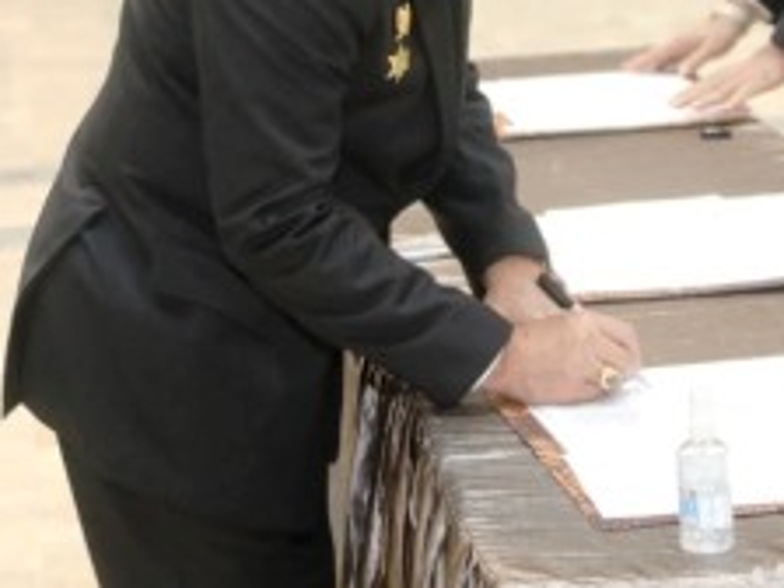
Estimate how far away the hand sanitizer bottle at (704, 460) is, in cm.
219.4
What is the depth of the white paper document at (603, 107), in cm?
404.7
